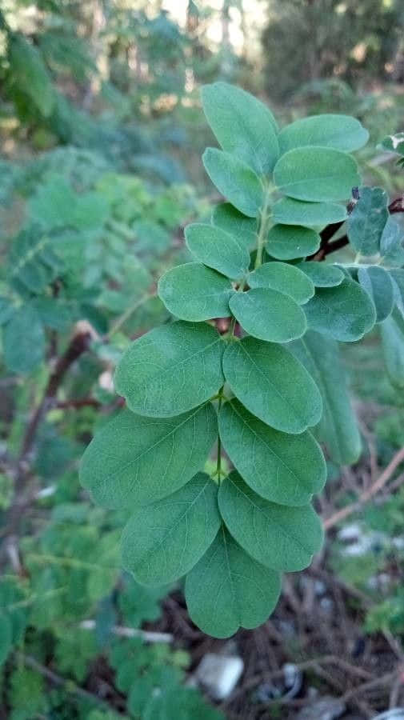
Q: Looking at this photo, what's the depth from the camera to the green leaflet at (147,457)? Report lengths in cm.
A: Around 18.7 centimeters.
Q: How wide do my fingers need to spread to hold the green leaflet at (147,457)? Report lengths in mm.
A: 23 millimeters or so.
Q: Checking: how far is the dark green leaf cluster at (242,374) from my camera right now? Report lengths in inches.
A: It's about 7.4 inches away.
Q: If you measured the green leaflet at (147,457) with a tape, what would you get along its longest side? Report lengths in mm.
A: Best guess, 36 millimeters.
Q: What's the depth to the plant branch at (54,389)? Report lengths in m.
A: It's roughly 0.376 meters from the lens.
